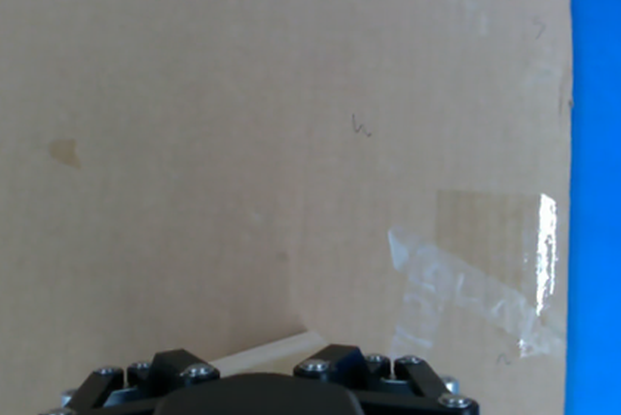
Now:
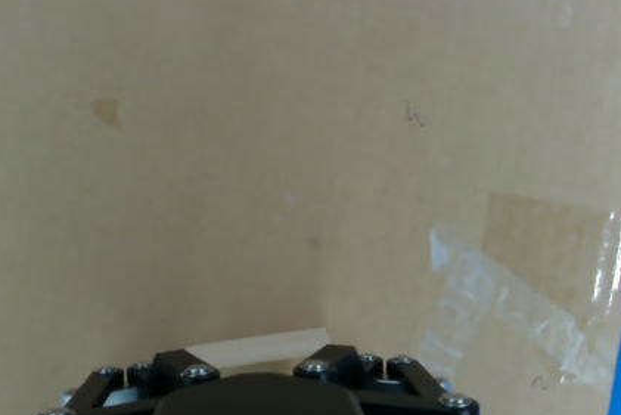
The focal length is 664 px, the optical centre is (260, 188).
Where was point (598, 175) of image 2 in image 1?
[527, 164]
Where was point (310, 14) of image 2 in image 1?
[252, 40]
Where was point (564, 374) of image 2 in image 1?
[523, 348]
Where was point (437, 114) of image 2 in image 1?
[380, 123]
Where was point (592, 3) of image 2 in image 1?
[502, 11]
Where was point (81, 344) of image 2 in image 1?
[63, 387]
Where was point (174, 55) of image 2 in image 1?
[126, 90]
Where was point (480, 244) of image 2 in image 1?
[433, 239]
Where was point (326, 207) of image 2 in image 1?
[290, 221]
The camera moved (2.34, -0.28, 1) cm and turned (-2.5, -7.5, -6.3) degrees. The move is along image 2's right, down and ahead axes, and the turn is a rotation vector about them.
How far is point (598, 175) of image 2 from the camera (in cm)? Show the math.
Same point in image 1: (527, 164)
Lens distortion: small
Without the rotation = (527, 164) rotated by (2.5, 7.5, 6.3) degrees = (637, 169)
Disparity in x = 637 - 598 = 39 px
Pixels from centre = 637 - 260 = 377 px
Depth = (focal length * move right - pixels from centre * move ahead) / disparity = (664 * 2.34 - 377 * 1) / 39 = (1553.76 - 377) / 39 = 1176.76 / 39 = 30.2 cm
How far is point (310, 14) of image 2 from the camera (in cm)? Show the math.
Same point in image 1: (252, 40)
Lens distortion: small
Without the rotation = (252, 40) rotated by (2.5, 7.5, 6.3) degrees = (358, 13)
Disparity in x = 358 - 310 = 48 px
Pixels from centre = 358 - 260 = 98 px
Depth = (focal length * move right - pixels from centre * move ahead) / disparity = (664 * 2.34 - 98 * 1) / 48 = (1553.76 - 98) / 48 = 1455.76 / 48 = 30.3 cm
